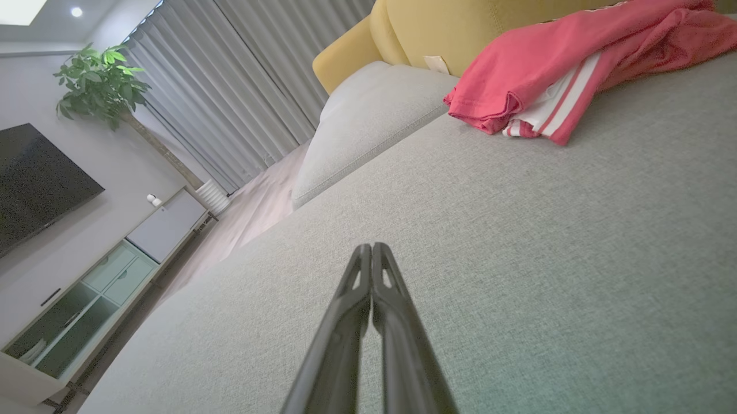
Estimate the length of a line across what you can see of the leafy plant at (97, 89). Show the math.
Physical size: about 81.2 cm
Opposite edges: (62, 114), (131, 66)
Size in pixels = sqrt((131 - 62)^2 + (114 - 66)^2) = 84 px
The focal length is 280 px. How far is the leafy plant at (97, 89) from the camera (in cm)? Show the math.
Distance from the camera = focal length * physical size / size in pixels = 280 * 81.2 / 84 = 270.7 cm
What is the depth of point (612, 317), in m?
0.136
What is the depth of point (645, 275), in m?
0.139
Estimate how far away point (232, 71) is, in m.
3.386
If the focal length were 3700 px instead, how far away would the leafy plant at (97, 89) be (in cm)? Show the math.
Distance from the camera = focal length * physical size / size in pixels = 3700 * 81.2 / 84 = 3576.7 cm
